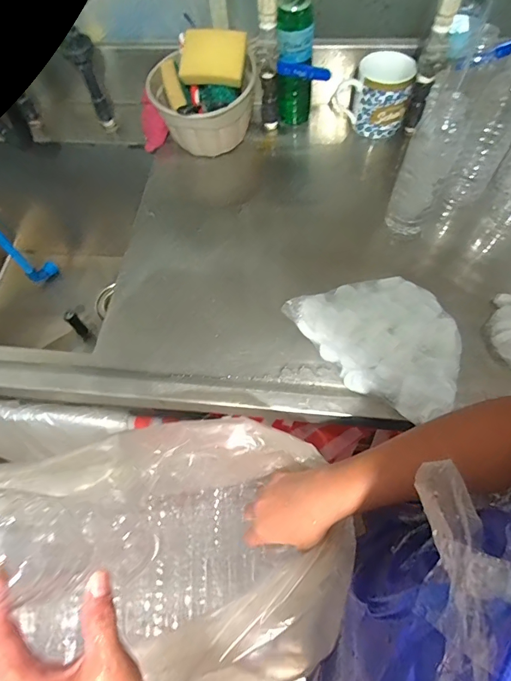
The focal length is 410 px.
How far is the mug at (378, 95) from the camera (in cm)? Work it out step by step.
Endpoints: (413, 58), (352, 128)
True size ≈ 15.7 cm
Size in pixels = √((413 - 352)² + (128 - 58)²) = 93 px
Depth = focal length · true size / size in pixels = 410 · 15.7 / 93 = 69.2 cm
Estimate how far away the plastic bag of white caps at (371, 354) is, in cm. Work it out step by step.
Endpoints: (342, 285), (449, 412)
True size ≈ 21.2 cm
Size in pixels = √((449 - 342)² + (412 - 285)²) = 166 px
Depth = focal length · true size / size in pixels = 410 · 21.2 / 166 = 52.4 cm
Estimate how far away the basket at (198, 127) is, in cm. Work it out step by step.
Endpoints: (144, 91), (255, 91)
True size ≈ 18.4 cm
Size in pixels = 255 - 144 = 111 px
Depth = focal length · true size / size in pixels = 410 · 18.4 / 111 = 68.0 cm
